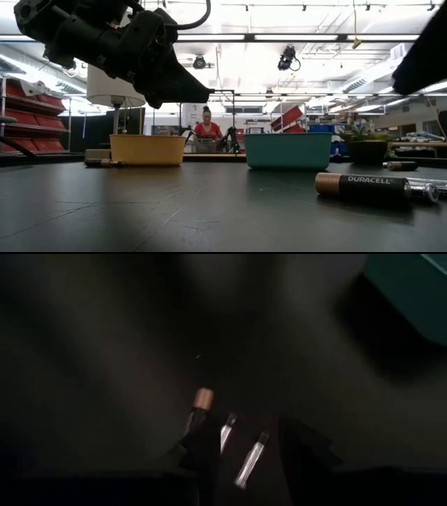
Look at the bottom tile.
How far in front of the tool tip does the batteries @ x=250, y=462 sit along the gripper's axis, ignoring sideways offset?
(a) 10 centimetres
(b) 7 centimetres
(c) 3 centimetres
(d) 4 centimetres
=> d
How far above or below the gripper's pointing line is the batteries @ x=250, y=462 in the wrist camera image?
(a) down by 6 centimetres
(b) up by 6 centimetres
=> a
